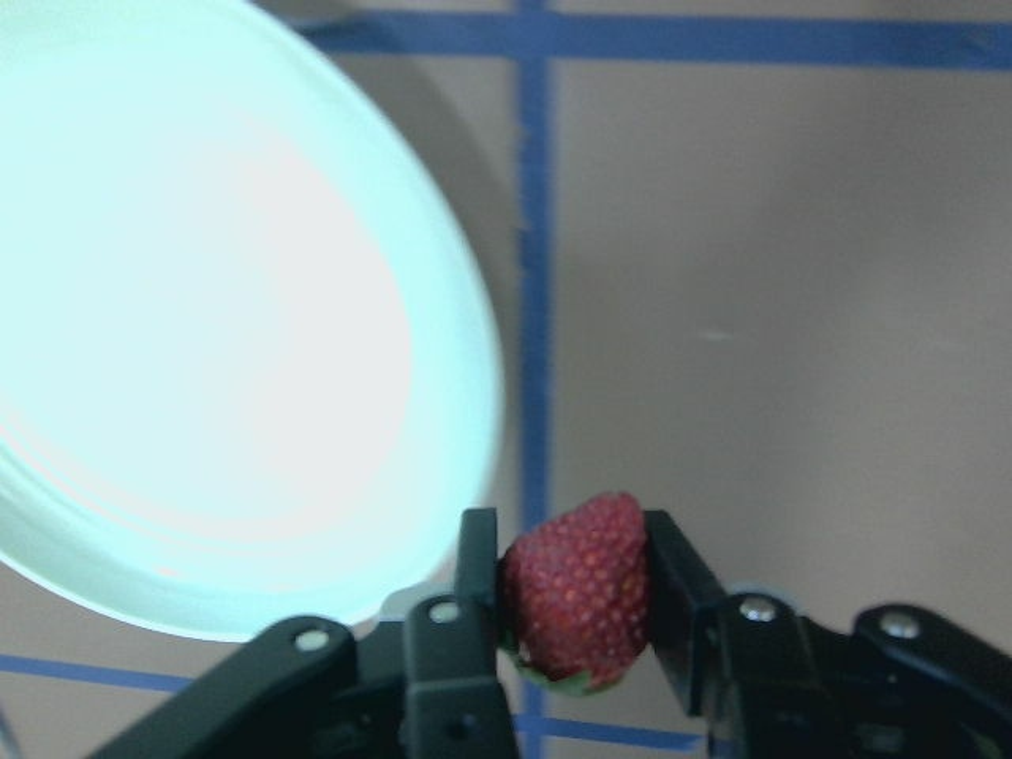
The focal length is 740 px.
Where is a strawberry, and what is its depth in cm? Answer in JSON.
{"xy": [574, 585], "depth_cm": 12.5}
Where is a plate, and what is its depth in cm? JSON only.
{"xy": [250, 378], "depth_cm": 22.2}
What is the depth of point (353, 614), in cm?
23.3
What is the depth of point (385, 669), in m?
0.102
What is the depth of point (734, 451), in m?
0.219
